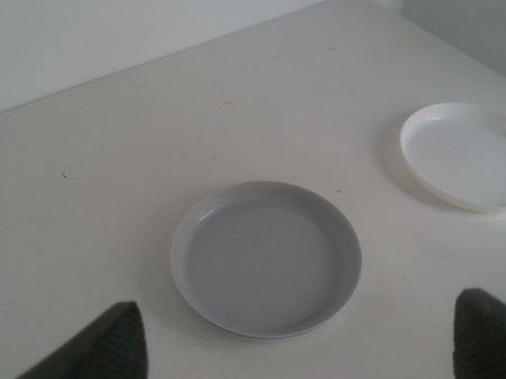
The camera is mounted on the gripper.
**Does the end effector have to travel left to line up with the grey bowl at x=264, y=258? (Y/N)**
Y

**Can you tell how far the grey bowl is from the camera, in inches?**
19.7

